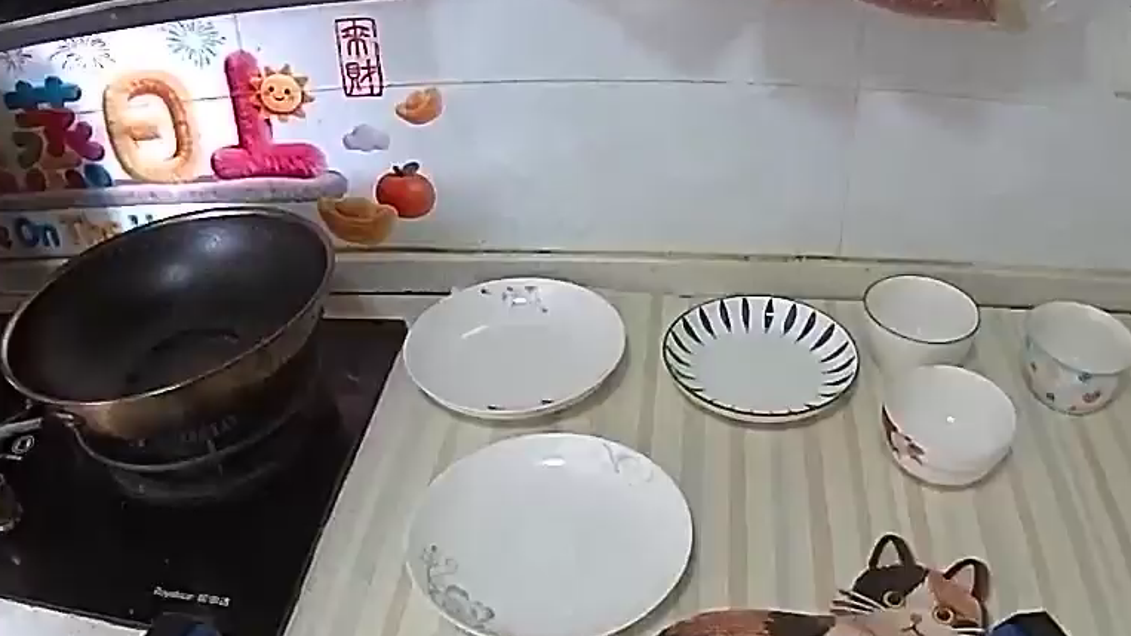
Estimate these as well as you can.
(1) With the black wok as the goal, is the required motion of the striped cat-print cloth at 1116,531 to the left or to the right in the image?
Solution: Left.
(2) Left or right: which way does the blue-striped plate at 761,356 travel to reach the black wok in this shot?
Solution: Left.
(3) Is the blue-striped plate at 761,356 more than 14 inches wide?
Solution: No.
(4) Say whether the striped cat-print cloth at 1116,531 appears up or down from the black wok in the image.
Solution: Down.
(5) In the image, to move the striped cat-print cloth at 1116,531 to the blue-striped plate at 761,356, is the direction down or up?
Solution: Up.
